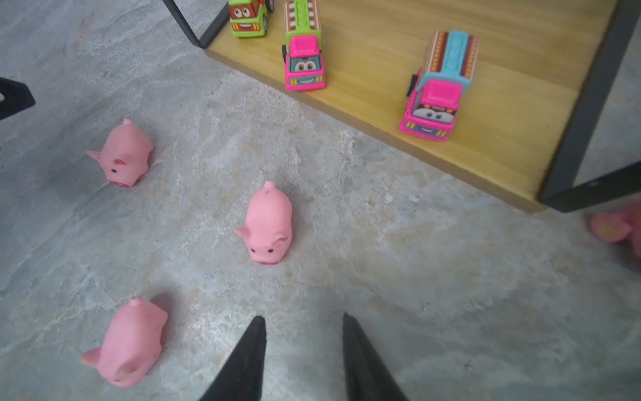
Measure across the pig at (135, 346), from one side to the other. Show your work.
Physical size ≈ 3.5 cm
Edge pixels: (109, 325), (155, 362)
Apparent size = √((155 − 109)² + (362 − 325)²) = 59 px
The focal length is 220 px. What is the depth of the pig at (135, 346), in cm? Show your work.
Depth = focal length × physical size ÷ apparent size = 220 × 3.5 ÷ 59 = 13.1 cm
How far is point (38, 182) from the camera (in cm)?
21.7
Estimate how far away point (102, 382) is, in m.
0.15
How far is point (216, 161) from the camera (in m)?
0.19
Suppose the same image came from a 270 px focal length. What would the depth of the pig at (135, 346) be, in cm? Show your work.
Depth = focal length × physical size ÷ apparent size = 270 × 3.5 ÷ 59 = 16.0 cm
